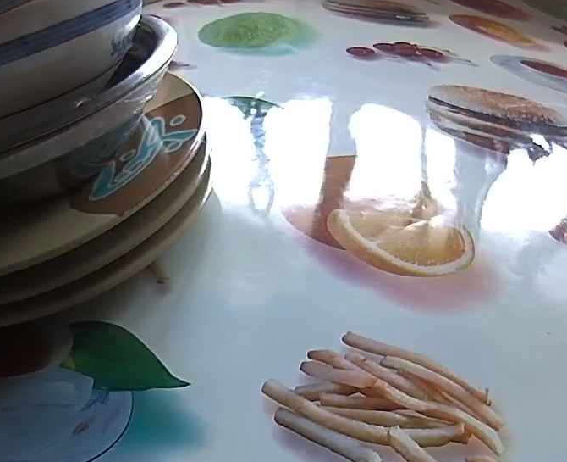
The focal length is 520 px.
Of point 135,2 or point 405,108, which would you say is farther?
point 405,108

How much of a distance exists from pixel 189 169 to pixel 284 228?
0.042 metres

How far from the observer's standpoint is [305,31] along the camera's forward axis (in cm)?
37.2

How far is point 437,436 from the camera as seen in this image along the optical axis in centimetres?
12.8

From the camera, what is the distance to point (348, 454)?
0.124 meters

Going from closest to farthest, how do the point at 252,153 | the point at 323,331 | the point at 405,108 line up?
the point at 323,331 → the point at 252,153 → the point at 405,108

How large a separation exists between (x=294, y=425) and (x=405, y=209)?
105 mm

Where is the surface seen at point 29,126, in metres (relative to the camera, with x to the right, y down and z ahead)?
(-0.075, -0.035, 0.143)

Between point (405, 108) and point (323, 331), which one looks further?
point (405, 108)

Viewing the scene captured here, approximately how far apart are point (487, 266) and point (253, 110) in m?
0.144

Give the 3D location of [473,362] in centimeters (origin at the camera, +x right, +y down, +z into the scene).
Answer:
(5.9, 3.7, 14.8)

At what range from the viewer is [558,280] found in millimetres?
176

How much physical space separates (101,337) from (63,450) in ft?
0.132

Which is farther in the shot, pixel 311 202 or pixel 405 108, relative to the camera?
pixel 405 108

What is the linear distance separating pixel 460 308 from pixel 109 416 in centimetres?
11.5

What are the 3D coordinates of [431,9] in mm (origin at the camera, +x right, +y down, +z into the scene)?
(143, -215, 455)

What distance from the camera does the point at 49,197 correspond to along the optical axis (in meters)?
0.166

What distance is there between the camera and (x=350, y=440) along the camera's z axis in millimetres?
128

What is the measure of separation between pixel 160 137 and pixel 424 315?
0.370ft

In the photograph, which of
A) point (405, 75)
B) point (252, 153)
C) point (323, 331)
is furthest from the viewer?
point (405, 75)

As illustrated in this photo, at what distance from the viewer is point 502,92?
1.001 feet

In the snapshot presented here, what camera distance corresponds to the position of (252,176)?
22.0 centimetres

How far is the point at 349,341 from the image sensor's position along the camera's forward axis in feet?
0.503
